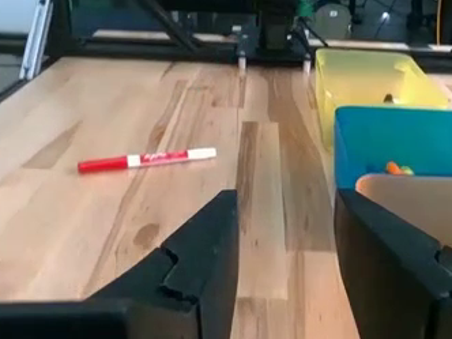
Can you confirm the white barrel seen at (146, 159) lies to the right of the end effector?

Nope

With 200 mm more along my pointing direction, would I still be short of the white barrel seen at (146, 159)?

Yep

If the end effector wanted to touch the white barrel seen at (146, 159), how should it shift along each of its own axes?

116 mm to the left; 129 mm down; 309 mm forward

